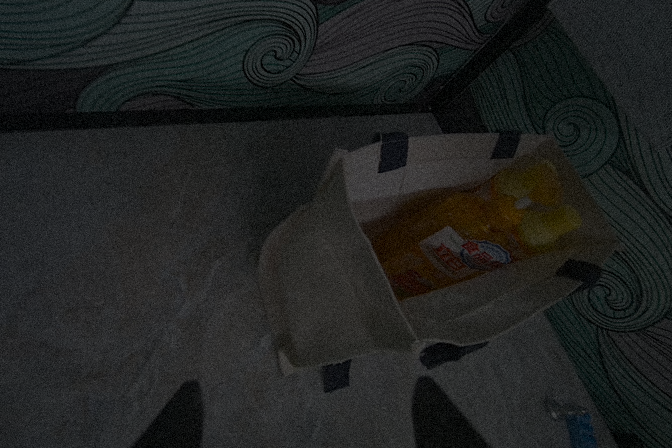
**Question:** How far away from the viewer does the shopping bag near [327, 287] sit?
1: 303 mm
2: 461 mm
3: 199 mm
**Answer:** 1

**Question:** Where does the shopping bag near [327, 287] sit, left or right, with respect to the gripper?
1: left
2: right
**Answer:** 2

